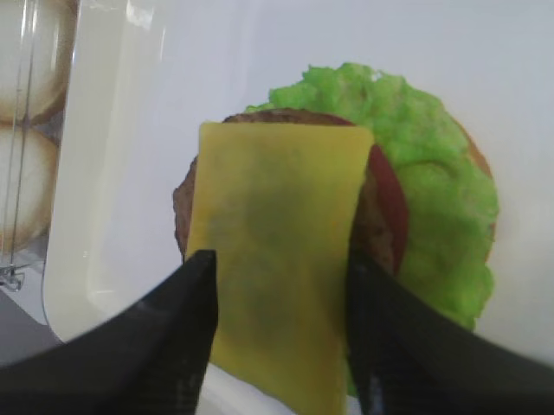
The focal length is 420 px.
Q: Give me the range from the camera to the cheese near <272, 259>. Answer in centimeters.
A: 12.9
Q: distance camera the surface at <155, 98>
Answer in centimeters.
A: 24.6
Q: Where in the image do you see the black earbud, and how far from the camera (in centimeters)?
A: not in the image
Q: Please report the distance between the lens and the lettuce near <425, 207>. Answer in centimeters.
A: 13.6
